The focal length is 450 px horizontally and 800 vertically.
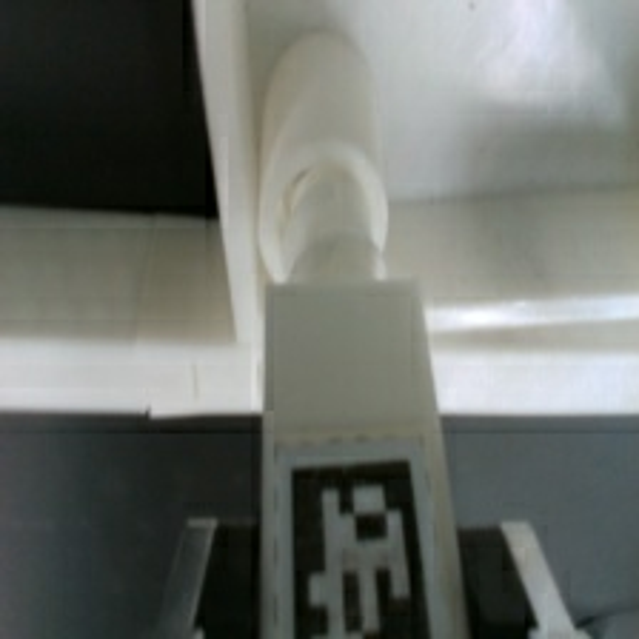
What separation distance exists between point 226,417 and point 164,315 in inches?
2.99

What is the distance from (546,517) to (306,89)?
23.7 centimetres

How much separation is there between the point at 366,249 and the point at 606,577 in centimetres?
32.1

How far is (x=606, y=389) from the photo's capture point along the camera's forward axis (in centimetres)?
15.4

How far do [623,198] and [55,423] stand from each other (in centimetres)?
23.0

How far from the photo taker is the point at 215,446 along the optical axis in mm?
215

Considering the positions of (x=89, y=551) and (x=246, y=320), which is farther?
(x=89, y=551)

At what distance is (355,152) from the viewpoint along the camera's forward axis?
0.310 feet

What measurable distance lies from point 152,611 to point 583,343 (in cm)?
27.4

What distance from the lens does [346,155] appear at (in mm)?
94

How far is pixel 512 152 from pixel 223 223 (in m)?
0.091

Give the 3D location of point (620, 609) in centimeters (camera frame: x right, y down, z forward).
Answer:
(23.3, 13.0, 35.4)

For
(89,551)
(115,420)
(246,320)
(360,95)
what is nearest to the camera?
(360,95)

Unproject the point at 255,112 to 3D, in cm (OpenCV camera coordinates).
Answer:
(-2.0, -3.3, 12.9)

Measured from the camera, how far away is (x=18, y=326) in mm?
127

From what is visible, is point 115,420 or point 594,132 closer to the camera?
point 594,132

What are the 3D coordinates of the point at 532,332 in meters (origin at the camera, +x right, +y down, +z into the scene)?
(0.067, 0.003, 0.145)

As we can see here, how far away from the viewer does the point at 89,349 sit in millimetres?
129

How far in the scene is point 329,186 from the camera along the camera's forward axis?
0.305ft

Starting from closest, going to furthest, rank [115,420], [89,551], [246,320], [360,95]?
1. [360,95]
2. [246,320]
3. [115,420]
4. [89,551]

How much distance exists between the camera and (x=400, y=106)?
0.134m

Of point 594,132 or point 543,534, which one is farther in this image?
point 543,534

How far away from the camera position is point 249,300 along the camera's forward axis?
128mm
